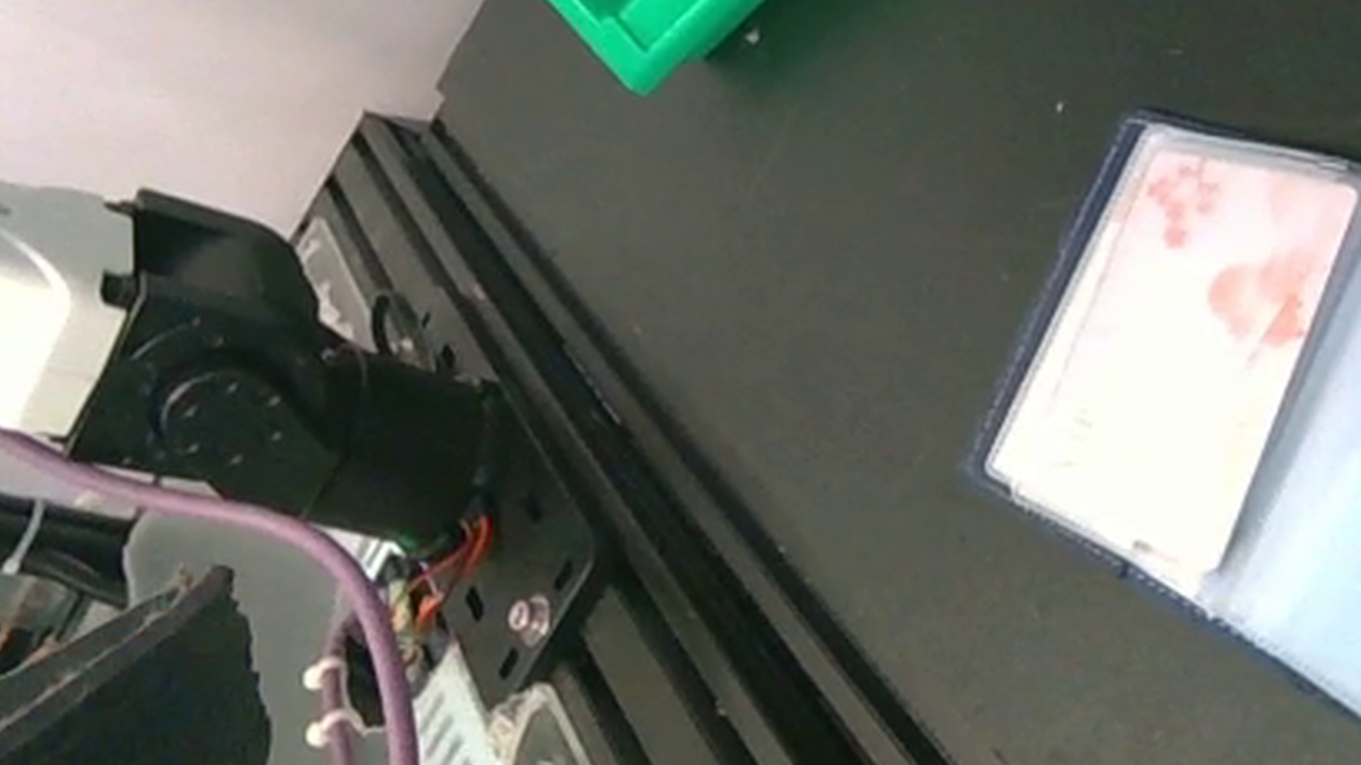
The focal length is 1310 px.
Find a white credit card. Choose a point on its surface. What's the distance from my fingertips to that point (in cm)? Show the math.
Where the fingertips would meet: at (869, 652), depth ≈ 9.6 cm
White credit card: at (1159, 377), depth ≈ 28.8 cm
Ahead = object depth − fingertip depth = 28.8 − 9.6 = 19.2 cm
Right of the fingertips ≈ 7.0 cm
Down from the fingertips ≈ 0.6 cm
Total distance = √(ahead² + right² + down²) = √(19.2² + 7.0² + 0.6²) = 20.4 cm
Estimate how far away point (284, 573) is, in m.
0.585
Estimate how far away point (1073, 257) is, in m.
0.330
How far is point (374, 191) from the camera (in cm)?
67.3
